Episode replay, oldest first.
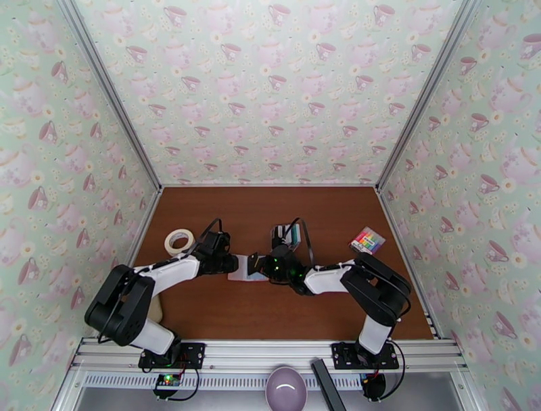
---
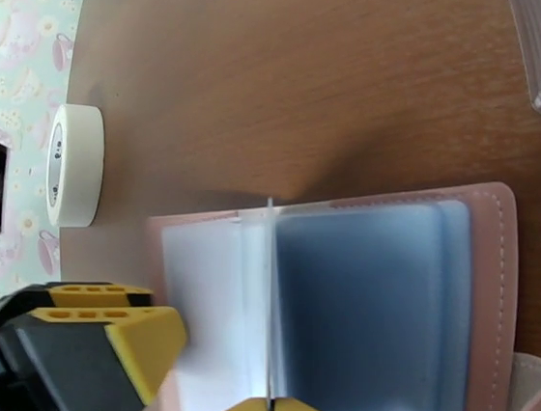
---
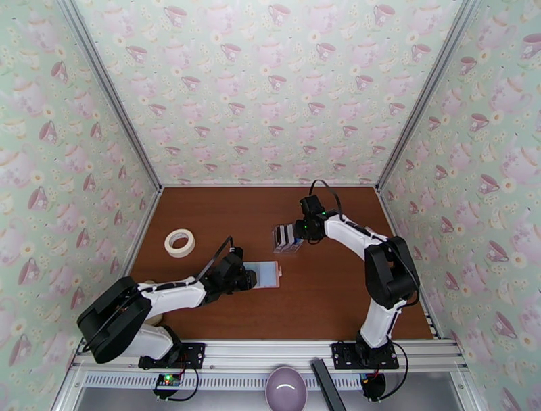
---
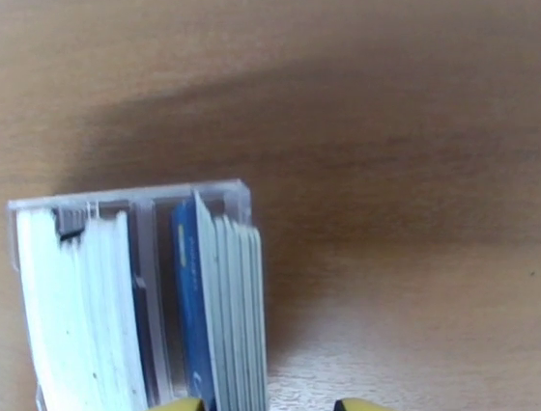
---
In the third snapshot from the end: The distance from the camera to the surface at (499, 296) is 9 centimeters.
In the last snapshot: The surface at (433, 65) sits 15 centimeters from the camera.
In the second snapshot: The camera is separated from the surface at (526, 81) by 8 centimeters.
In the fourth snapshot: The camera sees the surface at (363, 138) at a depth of 15 centimeters.
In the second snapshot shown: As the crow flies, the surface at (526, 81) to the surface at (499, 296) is 5 centimeters.
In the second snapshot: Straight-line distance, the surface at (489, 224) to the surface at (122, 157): 26 centimeters.
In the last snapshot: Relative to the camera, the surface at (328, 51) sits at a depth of 16 centimeters.
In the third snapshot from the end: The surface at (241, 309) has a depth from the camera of 15 centimeters.
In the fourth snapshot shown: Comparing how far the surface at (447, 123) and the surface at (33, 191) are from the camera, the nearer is the surface at (447, 123).
